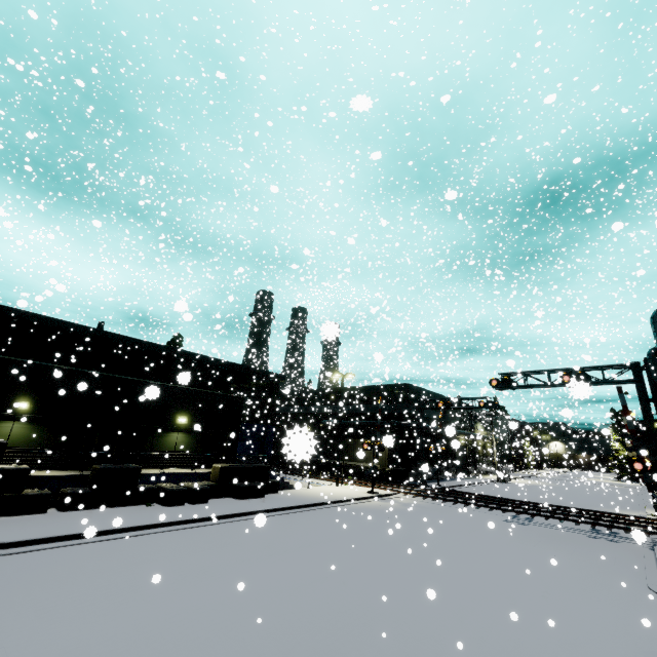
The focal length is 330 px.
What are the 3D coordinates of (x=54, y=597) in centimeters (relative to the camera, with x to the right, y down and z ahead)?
(-647, 637, 777)

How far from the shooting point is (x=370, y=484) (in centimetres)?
3156

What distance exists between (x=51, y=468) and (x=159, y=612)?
13.3 m

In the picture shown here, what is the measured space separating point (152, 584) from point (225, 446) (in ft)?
48.9

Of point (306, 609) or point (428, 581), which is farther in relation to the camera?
point (428, 581)

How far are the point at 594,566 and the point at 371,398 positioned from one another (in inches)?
1184

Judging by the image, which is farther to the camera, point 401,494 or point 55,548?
point 401,494

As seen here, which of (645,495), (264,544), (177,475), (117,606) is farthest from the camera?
(645,495)

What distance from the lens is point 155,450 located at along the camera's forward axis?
20.1 metres

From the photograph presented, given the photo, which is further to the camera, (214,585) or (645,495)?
(645,495)

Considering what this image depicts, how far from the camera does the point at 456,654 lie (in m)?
6.66

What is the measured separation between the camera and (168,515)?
14.9 meters

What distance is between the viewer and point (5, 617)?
22.5 ft

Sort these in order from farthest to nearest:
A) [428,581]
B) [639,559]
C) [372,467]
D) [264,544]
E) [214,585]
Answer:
1. [372,467]
2. [639,559]
3. [264,544]
4. [428,581]
5. [214,585]

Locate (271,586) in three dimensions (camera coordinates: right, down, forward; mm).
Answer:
(-1584, 7178, 9133)

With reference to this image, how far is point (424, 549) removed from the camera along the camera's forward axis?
1340cm

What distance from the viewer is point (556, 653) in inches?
273

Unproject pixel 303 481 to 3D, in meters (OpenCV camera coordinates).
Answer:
(-2.38, 14.50, 31.05)

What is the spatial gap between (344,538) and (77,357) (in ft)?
75.0

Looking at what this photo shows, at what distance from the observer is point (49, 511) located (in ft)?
46.7

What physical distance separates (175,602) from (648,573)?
16280 mm

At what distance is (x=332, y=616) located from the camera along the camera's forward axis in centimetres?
778

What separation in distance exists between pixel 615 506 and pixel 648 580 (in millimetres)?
25082
